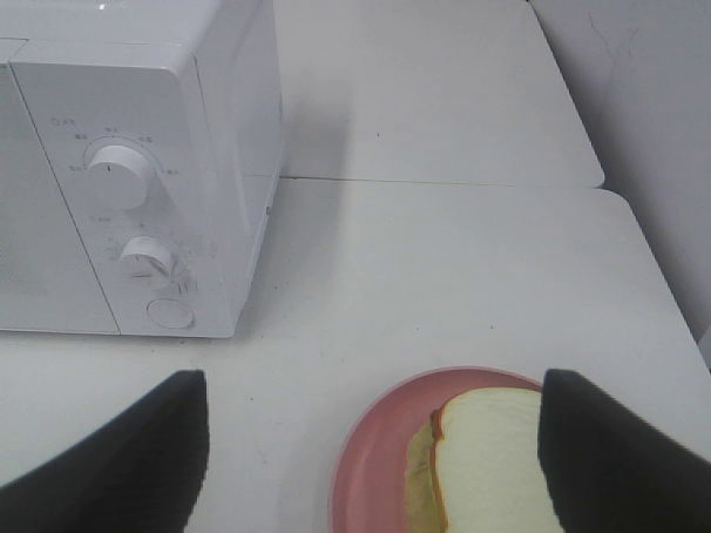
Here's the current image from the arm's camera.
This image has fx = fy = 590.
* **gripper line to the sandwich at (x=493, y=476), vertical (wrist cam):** Down 18.6 centimeters.
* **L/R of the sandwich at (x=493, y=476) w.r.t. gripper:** Right.
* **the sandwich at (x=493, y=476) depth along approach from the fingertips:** 19.5 centimeters.
